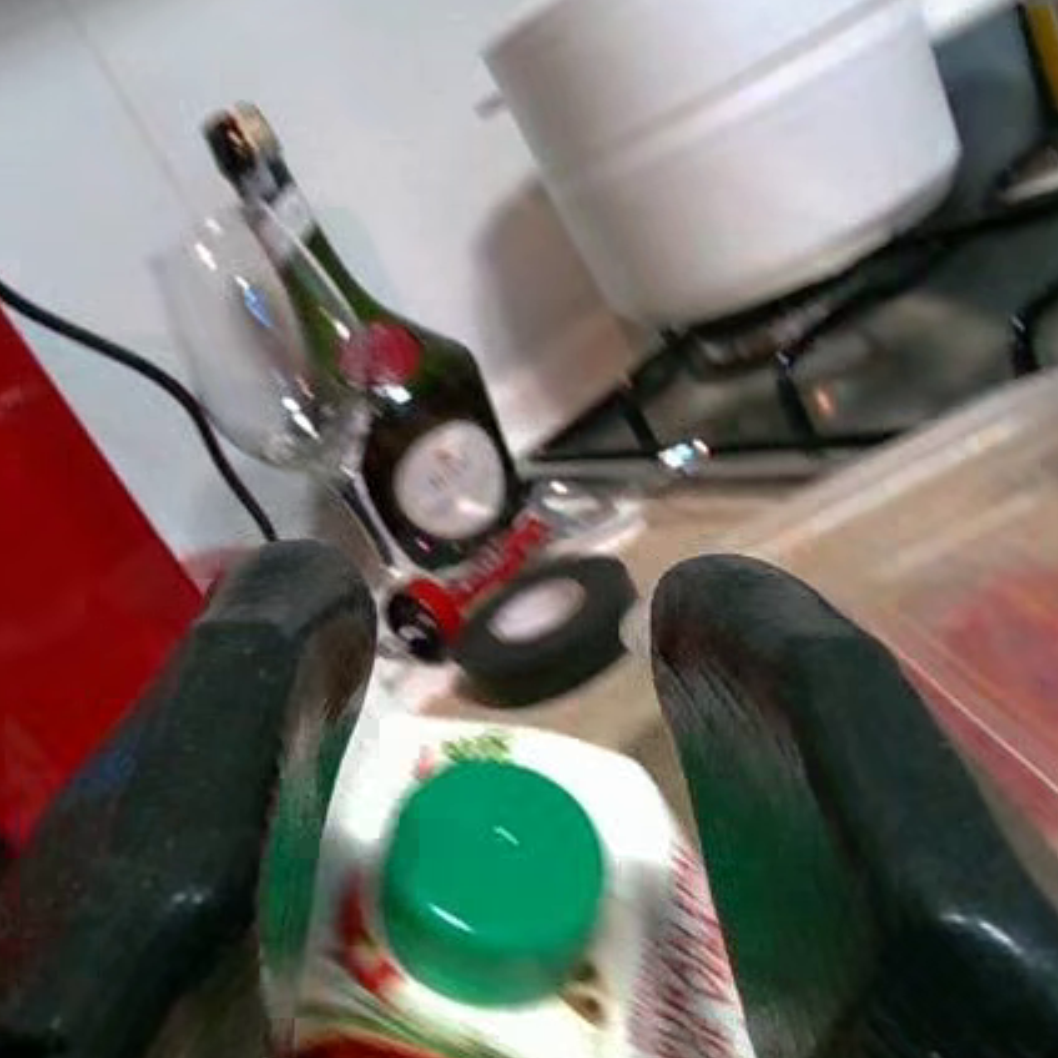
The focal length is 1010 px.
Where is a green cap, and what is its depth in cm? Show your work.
Position in the image: (495, 862)
Endpoints: (462, 999), (524, 770)
Apparent size = √((524 - 462)² + (999 - 770)²) = 237 px
Physical size ≈ 2.7 cm
Depth = focal length · physical size / apparent size = 1010 · 2.7 / 237 = 11.5 cm
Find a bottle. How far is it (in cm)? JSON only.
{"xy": [445, 487], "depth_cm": 49.0}
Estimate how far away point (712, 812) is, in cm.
9.6
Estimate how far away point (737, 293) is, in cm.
47.8
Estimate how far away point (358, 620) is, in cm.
10.0
